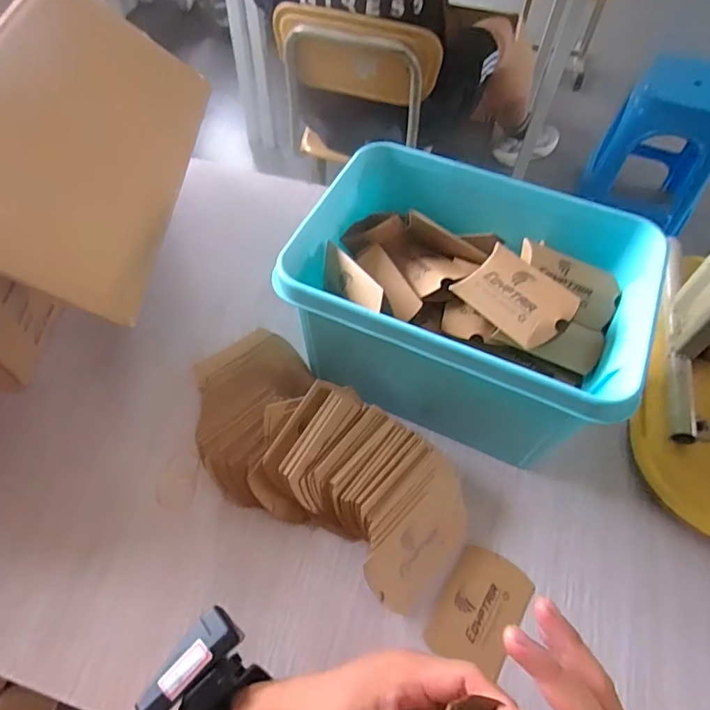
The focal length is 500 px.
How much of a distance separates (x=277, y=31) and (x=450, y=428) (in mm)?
944

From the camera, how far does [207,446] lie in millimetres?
435

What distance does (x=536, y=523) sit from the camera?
441mm

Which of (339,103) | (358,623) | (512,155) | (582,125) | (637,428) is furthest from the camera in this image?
(582,125)

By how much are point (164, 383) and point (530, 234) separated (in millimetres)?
380

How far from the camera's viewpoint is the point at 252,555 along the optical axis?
41.9 centimetres

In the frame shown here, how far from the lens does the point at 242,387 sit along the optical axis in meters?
0.469

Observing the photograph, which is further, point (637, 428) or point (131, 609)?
point (637, 428)

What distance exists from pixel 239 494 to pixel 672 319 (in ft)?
1.520

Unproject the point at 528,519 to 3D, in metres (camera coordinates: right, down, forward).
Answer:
(0.153, 0.146, 0.442)

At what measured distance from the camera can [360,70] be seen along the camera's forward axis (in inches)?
41.02

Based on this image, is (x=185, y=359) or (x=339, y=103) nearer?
(x=185, y=359)

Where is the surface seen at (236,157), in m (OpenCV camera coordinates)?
(-0.447, -0.743, 1.909)

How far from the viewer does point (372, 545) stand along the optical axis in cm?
38.8

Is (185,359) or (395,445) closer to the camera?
(395,445)

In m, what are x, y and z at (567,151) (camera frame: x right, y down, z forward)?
(0.984, -0.939, 2.368)

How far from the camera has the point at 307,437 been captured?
41.2cm

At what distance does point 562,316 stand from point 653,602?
0.249 metres

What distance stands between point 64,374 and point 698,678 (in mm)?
615

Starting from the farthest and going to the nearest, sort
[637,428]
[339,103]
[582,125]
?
[582,125] > [339,103] > [637,428]

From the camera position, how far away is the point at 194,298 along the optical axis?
0.586m

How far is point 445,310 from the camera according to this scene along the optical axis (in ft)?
1.380

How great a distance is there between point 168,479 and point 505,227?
0.387m
